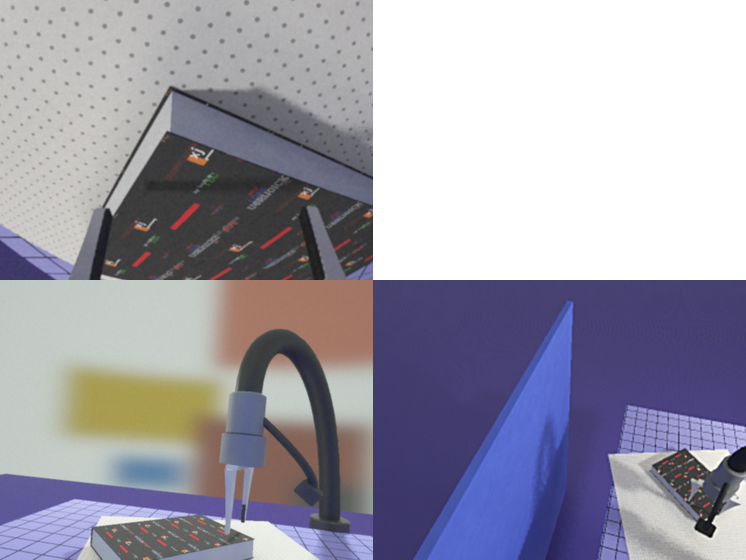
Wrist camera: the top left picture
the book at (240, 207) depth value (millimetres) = 142
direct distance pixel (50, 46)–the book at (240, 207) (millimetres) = 116
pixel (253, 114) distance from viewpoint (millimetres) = 142
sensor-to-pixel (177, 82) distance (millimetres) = 130
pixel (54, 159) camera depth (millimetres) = 165
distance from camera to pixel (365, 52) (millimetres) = 118
